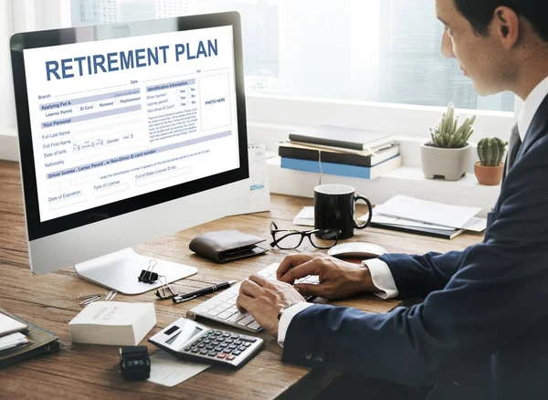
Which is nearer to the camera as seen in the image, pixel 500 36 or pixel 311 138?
pixel 500 36

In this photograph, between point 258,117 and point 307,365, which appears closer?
point 307,365

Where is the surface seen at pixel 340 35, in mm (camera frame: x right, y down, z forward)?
(208, -519, 2529)

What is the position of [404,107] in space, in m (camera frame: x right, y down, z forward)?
(0.39, -0.28, 2.43)

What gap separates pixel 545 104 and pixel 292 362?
558 millimetres

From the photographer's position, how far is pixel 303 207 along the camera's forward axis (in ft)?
7.18

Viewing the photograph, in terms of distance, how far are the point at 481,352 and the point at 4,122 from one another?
2.18 meters

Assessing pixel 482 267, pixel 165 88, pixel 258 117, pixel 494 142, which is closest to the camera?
pixel 482 267

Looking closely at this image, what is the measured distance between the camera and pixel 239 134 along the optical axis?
1841mm

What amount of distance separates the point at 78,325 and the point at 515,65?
0.83 m

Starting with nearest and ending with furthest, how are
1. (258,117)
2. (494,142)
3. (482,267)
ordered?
(482,267)
(494,142)
(258,117)

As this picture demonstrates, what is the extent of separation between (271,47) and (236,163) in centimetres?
92

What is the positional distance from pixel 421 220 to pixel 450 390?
0.64m

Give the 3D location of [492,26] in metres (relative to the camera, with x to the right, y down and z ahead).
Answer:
(0.34, -0.27, 1.24)

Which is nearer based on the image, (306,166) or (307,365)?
(307,365)

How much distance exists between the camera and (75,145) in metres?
1.51

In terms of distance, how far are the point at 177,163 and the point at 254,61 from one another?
1085 millimetres

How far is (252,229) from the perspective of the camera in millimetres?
2004

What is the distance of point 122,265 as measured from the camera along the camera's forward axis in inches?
67.2

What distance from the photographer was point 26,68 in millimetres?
1419

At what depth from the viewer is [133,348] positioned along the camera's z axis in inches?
49.9

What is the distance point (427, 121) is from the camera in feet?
7.86

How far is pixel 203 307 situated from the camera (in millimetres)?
1467
